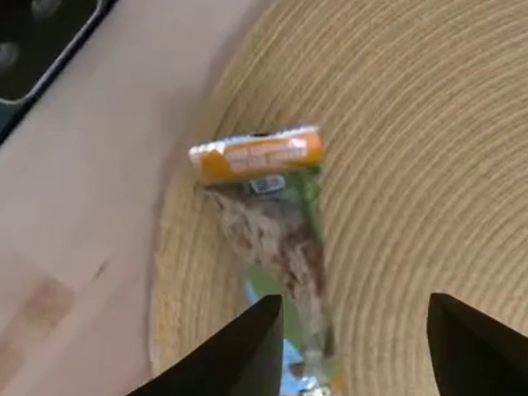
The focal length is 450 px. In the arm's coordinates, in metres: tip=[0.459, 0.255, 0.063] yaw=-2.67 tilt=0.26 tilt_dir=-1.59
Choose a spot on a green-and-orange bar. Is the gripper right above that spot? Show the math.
Green-and-orange bar: pixel (282, 268)
Spot straight below the gripper: (322, 270)
Gap right in the image ≈ -0.014 m
Gap up in the image ≈ 0.003 m
Image right, in the arm's axes = (cos(yaw), sin(yaw)) = (cos(-2.67), sin(-2.67)) = (-0.891, -0.454)
Image up, in the arm's axes = (-sin(yaw), cos(yaw)) = (0.454, -0.891)
Move = gap right * image right + gap up * image up = -0.014 * (-0.891, -0.454) + 0.003 * (0.454, -0.891) = (0.014, 0.004) m
Target = tip + move = (0.459, 0.255) + (0.014, 0.004) = (0.473, 0.259) m
Length of the move = sqrt(0.014^2 + 0.004^2) = 0.015 m
Lined up (within 0.02 m)? 0.015 < 0.02, so yes
